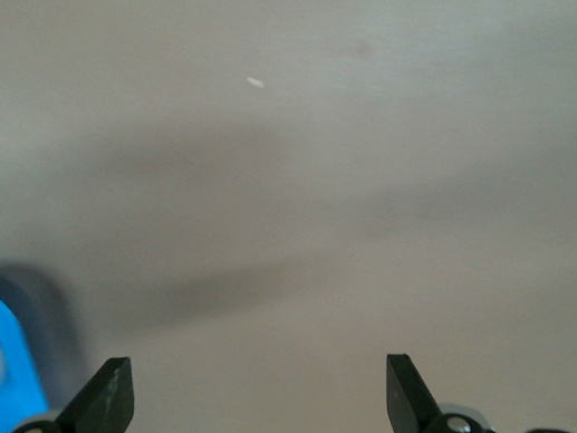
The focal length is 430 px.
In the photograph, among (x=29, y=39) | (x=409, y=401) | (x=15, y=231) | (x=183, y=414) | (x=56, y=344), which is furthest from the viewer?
(x=183, y=414)

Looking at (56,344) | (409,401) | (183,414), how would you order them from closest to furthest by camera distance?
(409,401) < (56,344) < (183,414)

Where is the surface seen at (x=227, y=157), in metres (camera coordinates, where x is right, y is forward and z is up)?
(-0.040, 0.282, 0.038)

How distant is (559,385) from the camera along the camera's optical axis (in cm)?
34.4

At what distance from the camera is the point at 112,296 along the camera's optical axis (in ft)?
0.99

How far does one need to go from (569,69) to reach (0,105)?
368mm

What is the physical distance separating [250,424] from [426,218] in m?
0.20

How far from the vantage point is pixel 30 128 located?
0.884ft

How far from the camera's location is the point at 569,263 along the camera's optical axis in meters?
0.32

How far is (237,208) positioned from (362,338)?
135 mm

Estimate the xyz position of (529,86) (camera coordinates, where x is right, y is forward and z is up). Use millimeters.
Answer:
(160, 283, 87)

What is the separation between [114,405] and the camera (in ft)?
0.44

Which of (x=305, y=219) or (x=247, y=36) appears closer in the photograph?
(x=247, y=36)

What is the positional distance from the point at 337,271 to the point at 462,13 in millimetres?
188

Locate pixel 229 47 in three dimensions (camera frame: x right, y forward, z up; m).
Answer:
(-0.037, 0.265, 0.105)

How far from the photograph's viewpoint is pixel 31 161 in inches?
10.81

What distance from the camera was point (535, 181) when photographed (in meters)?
0.30

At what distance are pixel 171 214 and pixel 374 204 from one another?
13.8 cm

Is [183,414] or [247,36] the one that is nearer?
[247,36]

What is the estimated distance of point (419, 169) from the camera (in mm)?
293

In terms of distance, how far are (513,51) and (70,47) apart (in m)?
0.28

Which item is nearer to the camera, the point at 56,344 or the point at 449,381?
the point at 56,344

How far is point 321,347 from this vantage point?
1.056 feet
